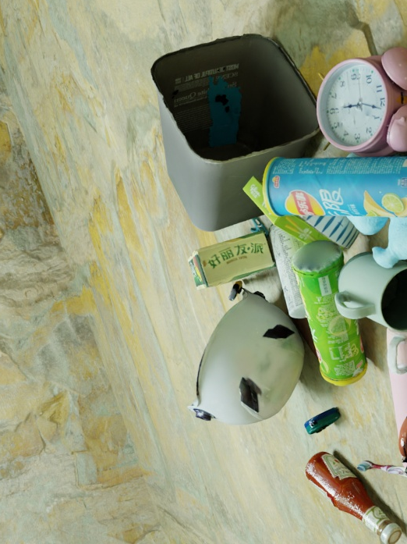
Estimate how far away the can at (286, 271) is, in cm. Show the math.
Edge pixels: (280, 228), (299, 319)
Real span across the line of sight ~ 13.9 cm
Apparent span = sqrt((299 - 280)**2 + (319 - 228)**2) = 93 px
Focal length ~ 720 px
Depth = focal length * real span / apparent span = 720 * 13.9 / 93 = 107.6 cm
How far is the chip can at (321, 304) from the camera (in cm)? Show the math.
Edge pixels: (311, 242), (350, 384)
Real span across the line of sight ~ 20.6 cm
Apparent span = sqrt((350 - 311)**2 + (384 - 242)**2) = 147 px
Depth = focal length * real span / apparent span = 720 * 20.6 / 147 = 100.9 cm
